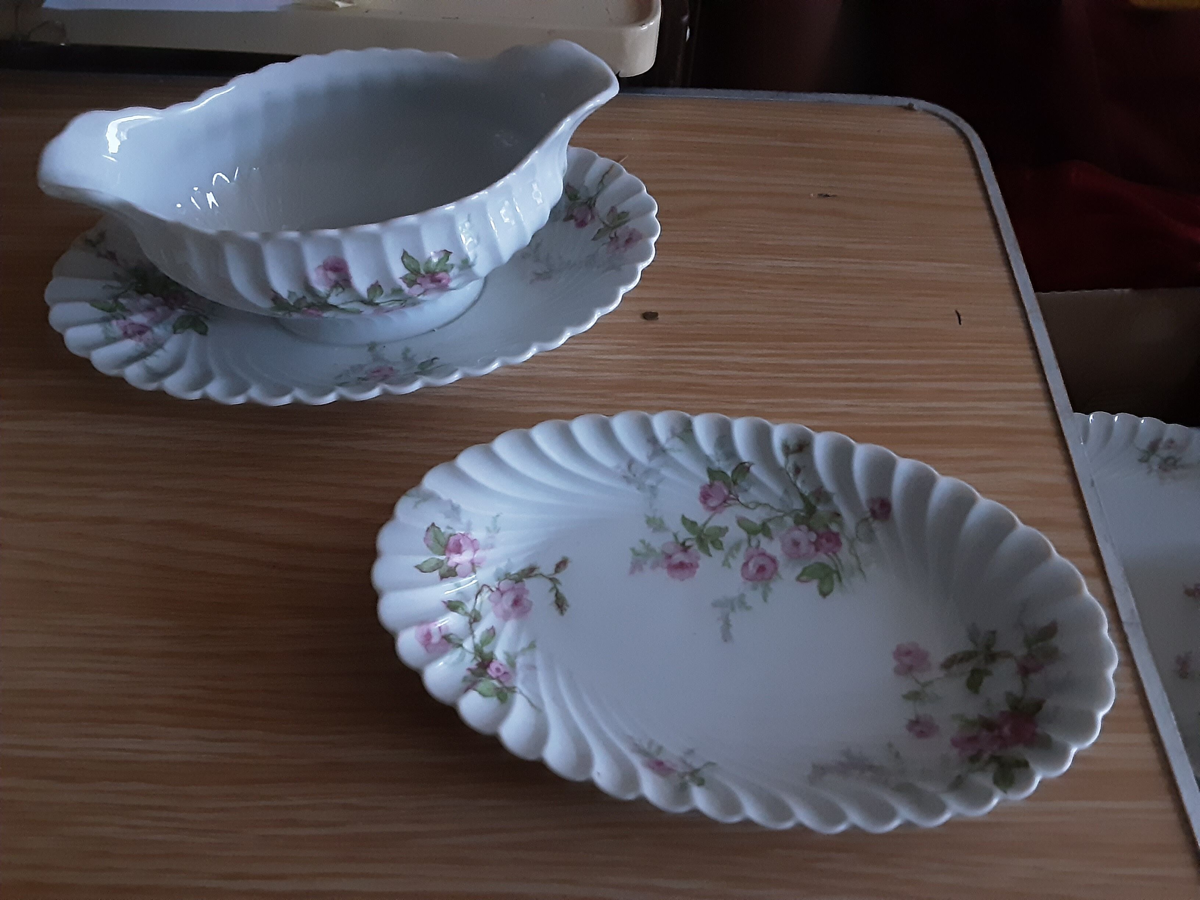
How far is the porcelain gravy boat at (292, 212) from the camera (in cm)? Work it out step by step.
Edges: (39, 187), (566, 161)
Actual size ~ 19.3 cm
Size in pixels = sqrt((566 - 39)**2 + (187 - 161)**2) = 528 px
Focal length ~ 970 px
Depth = focal length * actual size / size in pixels = 970 * 19.3 / 528 = 35.5 cm
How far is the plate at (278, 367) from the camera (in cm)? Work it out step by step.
Edges: (48, 323), (657, 236)
Actual size ~ 24.5 cm
Size in pixels = sqrt((657 - 48)**2 + (323 - 236)**2) = 615 px
Depth = focal length * actual size / size in pixels = 970 * 24.5 / 615 = 38.6 cm
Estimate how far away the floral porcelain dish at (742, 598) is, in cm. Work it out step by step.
Edges: (372, 565), (1111, 692)
Actual size ~ 23.1 cm
Size in pixels = sqrt((1111 - 372)**2 + (692 - 565)**2) = 750 px
Depth = focal length * actual size / size in pixels = 970 * 23.1 / 750 = 29.9 cm
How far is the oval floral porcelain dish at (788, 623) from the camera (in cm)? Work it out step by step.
Edges: (377, 555), (1113, 687)
Actual size ~ 23.6 cm
Size in pixels = sqrt((1113 - 377)**2 + (687 - 555)**2) = 748 px
Depth = focal length * actual size / size in pixels = 970 * 23.6 / 748 = 30.6 cm
